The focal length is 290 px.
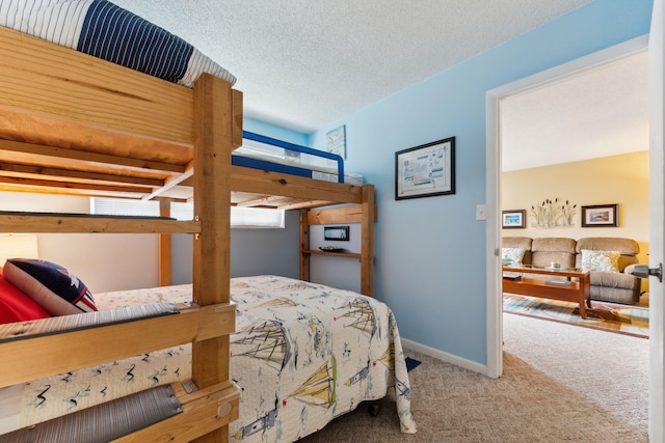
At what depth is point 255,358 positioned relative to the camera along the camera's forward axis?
117 cm

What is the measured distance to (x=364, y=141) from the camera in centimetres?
308

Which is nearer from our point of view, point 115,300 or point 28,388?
point 28,388

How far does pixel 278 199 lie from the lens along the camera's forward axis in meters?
2.72

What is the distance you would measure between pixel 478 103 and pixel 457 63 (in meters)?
0.39

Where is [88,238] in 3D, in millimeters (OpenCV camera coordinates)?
(-1945, 133, 2297)

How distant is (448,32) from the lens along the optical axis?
1940 mm

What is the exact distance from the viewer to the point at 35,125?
777 mm

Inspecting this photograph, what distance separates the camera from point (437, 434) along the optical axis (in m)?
1.50

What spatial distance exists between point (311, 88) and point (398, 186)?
1214 millimetres

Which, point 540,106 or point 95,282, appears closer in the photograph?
point 95,282

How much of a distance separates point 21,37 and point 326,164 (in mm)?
3145

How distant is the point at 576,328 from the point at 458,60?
307 centimetres

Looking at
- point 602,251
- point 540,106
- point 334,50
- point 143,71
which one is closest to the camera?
point 143,71

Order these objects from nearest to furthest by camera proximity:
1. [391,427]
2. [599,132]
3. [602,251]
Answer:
[391,427], [599,132], [602,251]

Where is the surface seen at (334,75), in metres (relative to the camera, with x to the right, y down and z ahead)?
(0.01, -1.24, 2.43)

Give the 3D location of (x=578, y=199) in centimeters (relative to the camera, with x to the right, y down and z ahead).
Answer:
(440, -39, 515)

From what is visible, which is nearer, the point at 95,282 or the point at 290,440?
the point at 290,440

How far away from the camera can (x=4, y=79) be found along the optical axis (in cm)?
50

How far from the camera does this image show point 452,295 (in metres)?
2.32

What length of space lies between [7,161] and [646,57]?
3821 millimetres

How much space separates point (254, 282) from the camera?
2.26 meters

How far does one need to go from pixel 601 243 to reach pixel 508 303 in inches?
78.9
